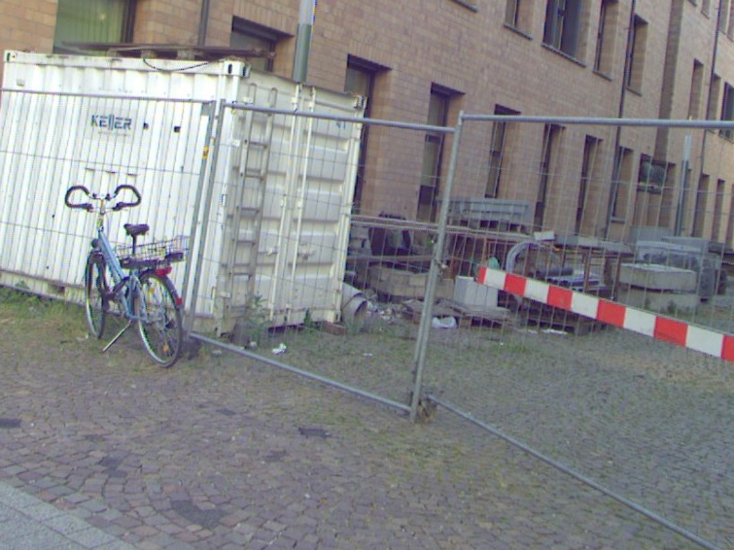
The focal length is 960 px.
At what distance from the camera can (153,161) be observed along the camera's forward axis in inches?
337

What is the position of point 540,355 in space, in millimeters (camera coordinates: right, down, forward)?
(1763, 779, 10081)

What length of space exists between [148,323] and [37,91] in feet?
11.4

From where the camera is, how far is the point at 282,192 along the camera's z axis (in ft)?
29.4

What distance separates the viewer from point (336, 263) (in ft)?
32.8

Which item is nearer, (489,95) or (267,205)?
(267,205)

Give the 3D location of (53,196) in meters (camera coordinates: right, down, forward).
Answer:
(-3.03, -0.72, 9.08)

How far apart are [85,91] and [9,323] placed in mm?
2264

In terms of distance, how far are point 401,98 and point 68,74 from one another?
8963mm

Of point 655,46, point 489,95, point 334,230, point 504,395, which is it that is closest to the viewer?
point 504,395

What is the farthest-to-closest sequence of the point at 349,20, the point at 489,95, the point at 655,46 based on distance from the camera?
the point at 655,46
the point at 489,95
the point at 349,20

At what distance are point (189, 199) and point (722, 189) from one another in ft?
121

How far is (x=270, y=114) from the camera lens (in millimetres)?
7141

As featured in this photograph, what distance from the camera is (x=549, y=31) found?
2303 cm

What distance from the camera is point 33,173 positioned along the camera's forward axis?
9.28 meters

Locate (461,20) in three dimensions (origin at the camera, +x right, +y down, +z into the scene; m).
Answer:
(1.85, -4.82, 18.75)

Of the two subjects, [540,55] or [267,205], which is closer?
[267,205]

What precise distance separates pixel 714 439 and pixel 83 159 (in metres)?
5.88

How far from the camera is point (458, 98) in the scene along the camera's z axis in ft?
63.8

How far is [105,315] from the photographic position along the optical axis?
7650 millimetres

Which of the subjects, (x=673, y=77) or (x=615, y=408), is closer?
(x=615, y=408)

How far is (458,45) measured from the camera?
18.8 m

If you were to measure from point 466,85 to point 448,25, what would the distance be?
1451 millimetres
